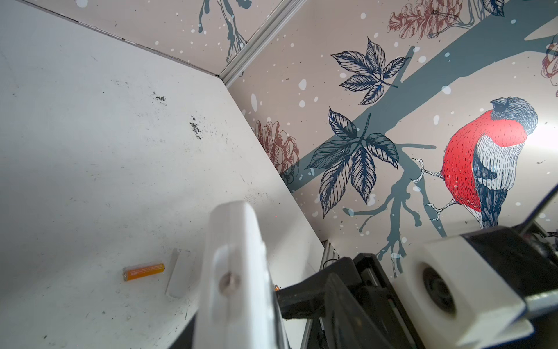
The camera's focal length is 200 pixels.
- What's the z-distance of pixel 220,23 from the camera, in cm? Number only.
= 59.6
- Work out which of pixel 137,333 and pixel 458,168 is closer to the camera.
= pixel 137,333
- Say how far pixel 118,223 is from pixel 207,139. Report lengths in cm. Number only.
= 27.8
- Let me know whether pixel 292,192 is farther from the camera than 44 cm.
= Yes.
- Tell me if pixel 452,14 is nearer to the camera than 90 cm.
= Yes.
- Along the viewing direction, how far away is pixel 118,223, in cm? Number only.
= 25.3
